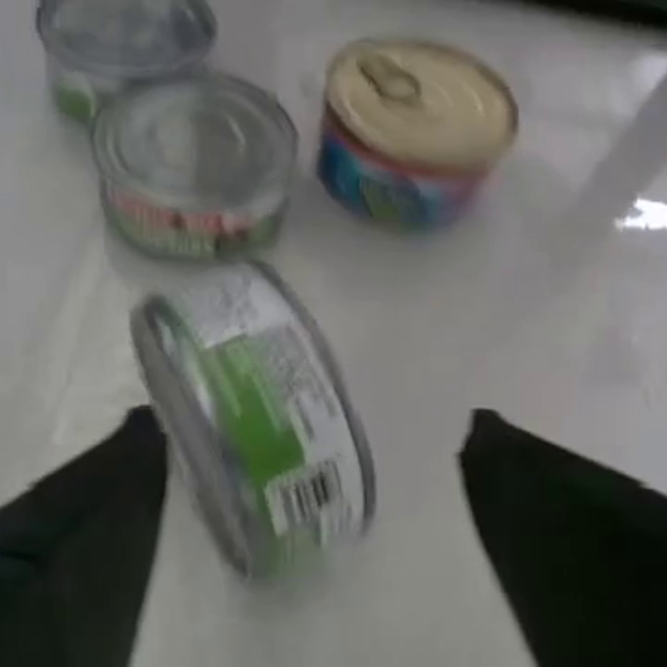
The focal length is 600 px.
Operator: Does the silver-topped tin at pixel (197,165) appear somewhere other than right of the photo's centre?
Robot: Yes.
Operator: Were the silver-topped tin at pixel (197,165) exchanged with an item placed at the very middle of the picture, in which direction, right or left, would the item be carried?
Robot: Left.
